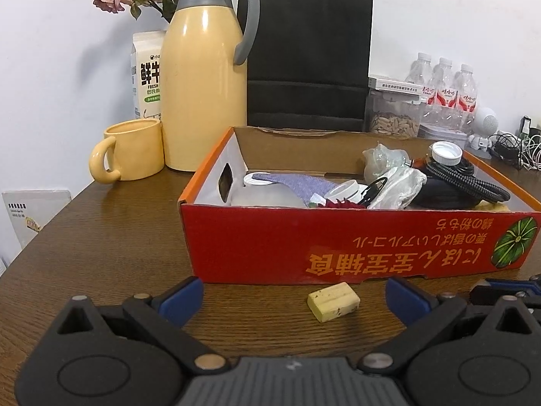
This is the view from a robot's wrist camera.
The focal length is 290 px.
Camera-to-yellow mug at [131, 144] range? Reply in plain English. Answer: Relative to the camera, the yellow mug at [131, 144] sits at a depth of 14.2 inches.
Can you estimate how long the yellow block at [333, 302] is? Reply in plain English. Answer: Judging from the image, the yellow block at [333, 302] is about 1.3 inches long.
If I drew a straight line from the yellow mug at [131, 144] to the red cardboard box at [238, 245], how long would it be? Reply in plain English. Answer: The Euclidean distance from the yellow mug at [131, 144] to the red cardboard box at [238, 245] measures 11.2 inches.
